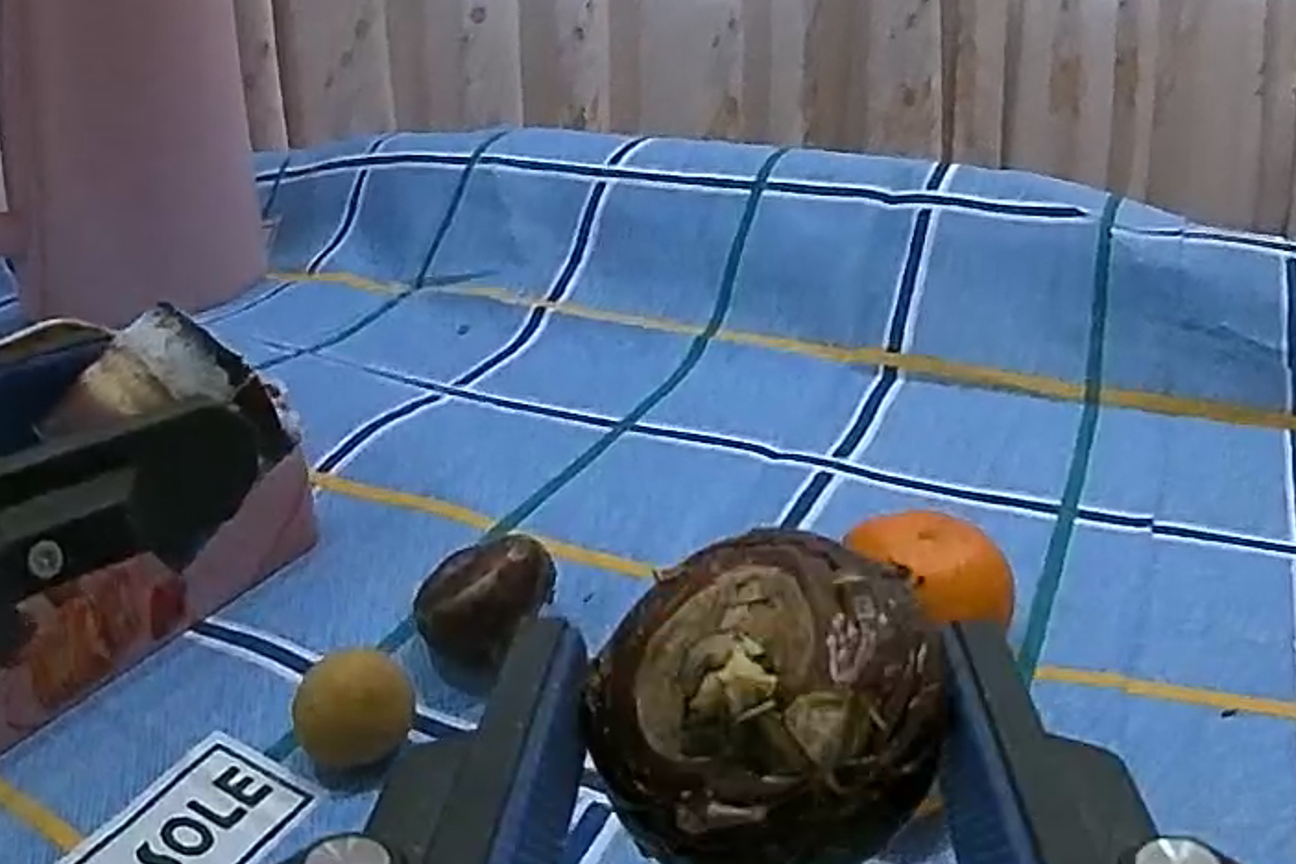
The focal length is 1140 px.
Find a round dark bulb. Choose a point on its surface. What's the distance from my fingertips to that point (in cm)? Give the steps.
Where the fingertips would meet: pixel (758, 668), depth ≈ 12.9 cm
Round dark bulb: pixel (767, 711), depth ≈ 9.9 cm
Ahead = object depth − fingertip depth = 9.9 − 12.9 = -3.0 cm
Right of the fingertips ≈ 0.1 cm
Down from the fingertips ≈ -0.4 cm
Total distance = √(ahead² + right² + down²) = √((-3.0)² + 0.1² + (-0.4)²) = 3.0 cm
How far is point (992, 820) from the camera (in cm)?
8.8
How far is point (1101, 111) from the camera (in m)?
1.78
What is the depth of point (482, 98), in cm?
119.7
